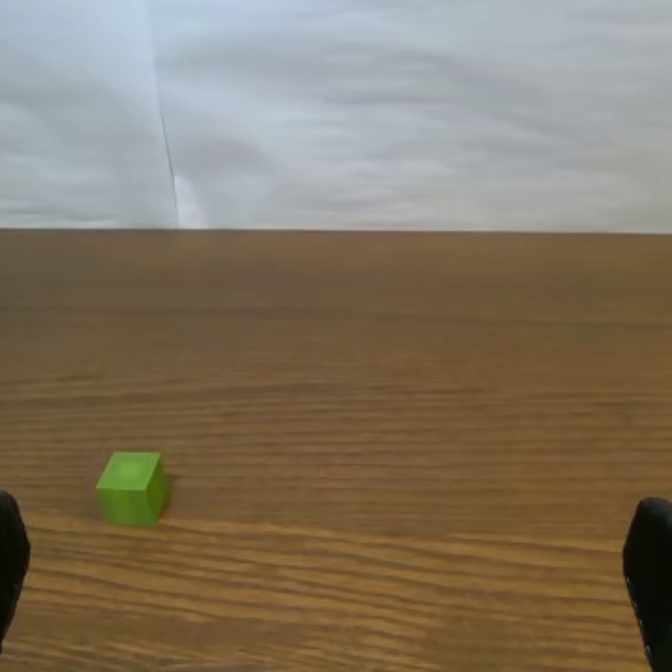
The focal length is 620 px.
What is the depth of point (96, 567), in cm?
29.5
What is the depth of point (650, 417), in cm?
37.4
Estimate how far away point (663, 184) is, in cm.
57.9
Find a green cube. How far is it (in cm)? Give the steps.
Pixel: (130, 490)
Edge pixels: (96, 488), (168, 488)
Size in the image = 168 - 96 = 72 px
Actual size ~ 3.6 cm
Depth = focal length * actual size / size in the image = 620 * 3.6 / 72 = 31.0 cm
